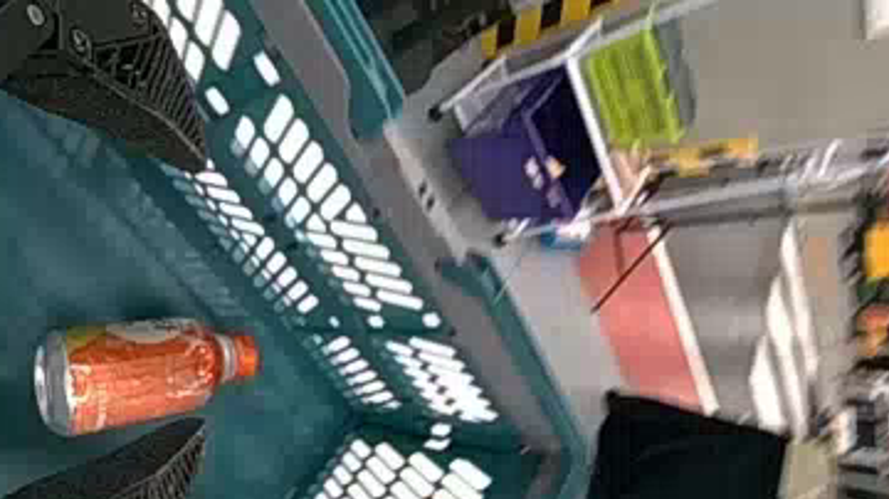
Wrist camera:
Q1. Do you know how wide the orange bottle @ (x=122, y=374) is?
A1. Close to 61 millimeters.

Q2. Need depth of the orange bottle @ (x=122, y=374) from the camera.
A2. Maybe 316 millimeters.

